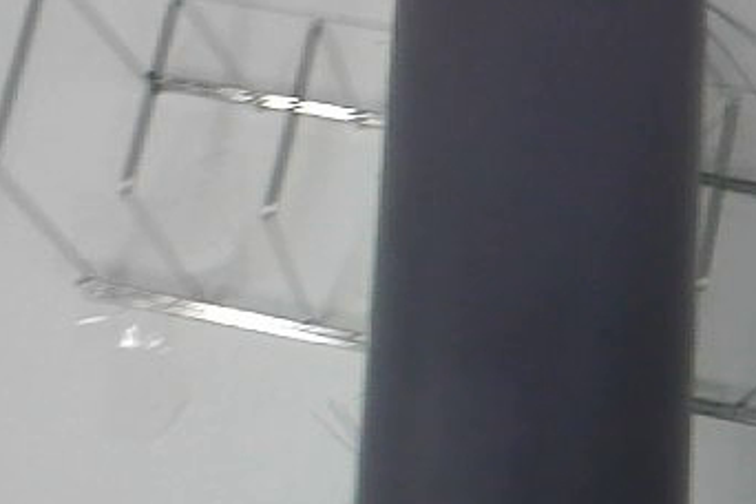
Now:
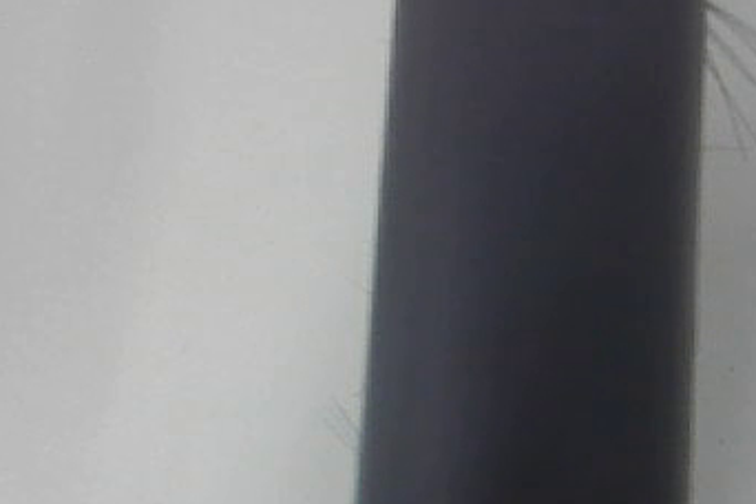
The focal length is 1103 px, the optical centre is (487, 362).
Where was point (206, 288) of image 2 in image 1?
out of view
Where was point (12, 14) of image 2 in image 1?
out of view
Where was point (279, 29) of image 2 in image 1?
[57, 497]
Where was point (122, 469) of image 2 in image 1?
out of view
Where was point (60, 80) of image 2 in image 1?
out of view
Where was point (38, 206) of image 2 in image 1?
out of view
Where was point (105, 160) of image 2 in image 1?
out of view
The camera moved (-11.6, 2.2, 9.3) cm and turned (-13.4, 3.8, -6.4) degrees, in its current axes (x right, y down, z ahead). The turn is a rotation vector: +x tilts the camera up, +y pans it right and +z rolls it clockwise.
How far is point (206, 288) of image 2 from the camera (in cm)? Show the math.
Match in image 1: out of view, so can't triangulate
Depth by eye ≈ 26.5 cm
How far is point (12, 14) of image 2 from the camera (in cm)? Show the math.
Match in image 1: out of view, so can't triangulate
Depth by eye ≈ 25.8 cm
